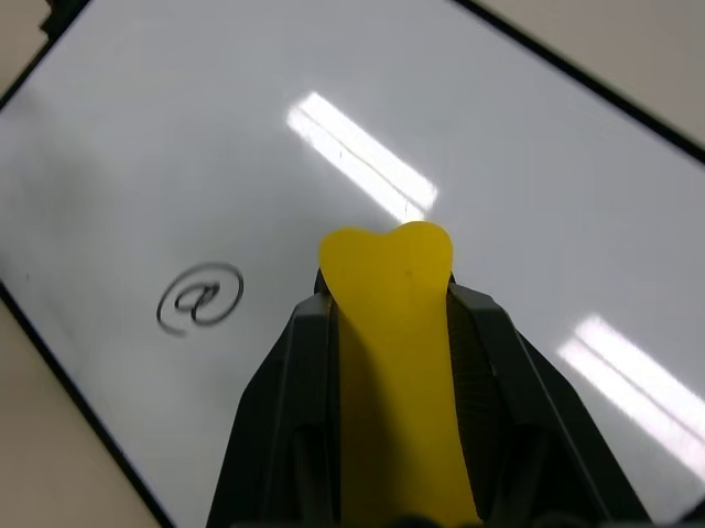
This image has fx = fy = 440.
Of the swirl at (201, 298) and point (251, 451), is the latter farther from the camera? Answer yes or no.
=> no
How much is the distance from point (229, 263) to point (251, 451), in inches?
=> around 4.0 in
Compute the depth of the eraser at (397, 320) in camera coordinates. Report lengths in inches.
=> around 3.6 in
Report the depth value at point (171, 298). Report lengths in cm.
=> around 15.8 cm
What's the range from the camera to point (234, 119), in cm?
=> around 16.2 cm
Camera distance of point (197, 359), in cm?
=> around 15.3 cm
